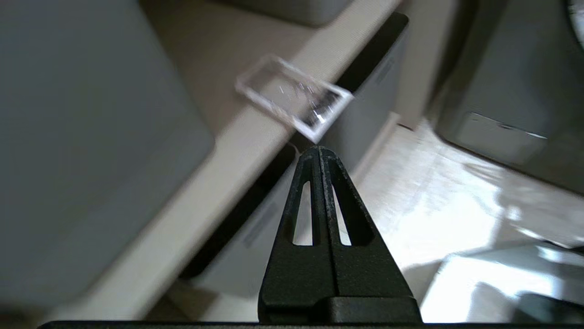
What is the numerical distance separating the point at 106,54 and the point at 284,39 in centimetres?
29.6

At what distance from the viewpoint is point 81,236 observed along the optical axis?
0.811 feet

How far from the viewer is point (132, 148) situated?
0.837 feet

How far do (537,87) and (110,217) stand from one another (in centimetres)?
68.9

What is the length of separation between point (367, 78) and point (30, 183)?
0.507m

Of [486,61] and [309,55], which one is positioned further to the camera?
[486,61]

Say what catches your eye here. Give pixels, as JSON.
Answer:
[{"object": "clear white-edged plastic wrapper", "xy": [294, 98]}]

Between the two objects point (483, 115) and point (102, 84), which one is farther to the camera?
point (483, 115)

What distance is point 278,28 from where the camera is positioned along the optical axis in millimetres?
465

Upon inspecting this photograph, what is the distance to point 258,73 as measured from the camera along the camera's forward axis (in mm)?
423

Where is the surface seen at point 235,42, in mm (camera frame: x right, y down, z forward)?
(-88, -197, 465)

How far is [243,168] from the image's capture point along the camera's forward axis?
34.6cm

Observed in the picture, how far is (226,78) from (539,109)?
0.582m

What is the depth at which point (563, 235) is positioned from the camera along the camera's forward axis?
64.2 centimetres

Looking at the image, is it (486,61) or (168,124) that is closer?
(168,124)

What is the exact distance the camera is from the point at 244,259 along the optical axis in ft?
1.508

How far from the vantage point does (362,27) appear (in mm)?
446

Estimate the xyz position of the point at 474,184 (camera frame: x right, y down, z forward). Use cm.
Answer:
(45.4, 4.1, 72.7)
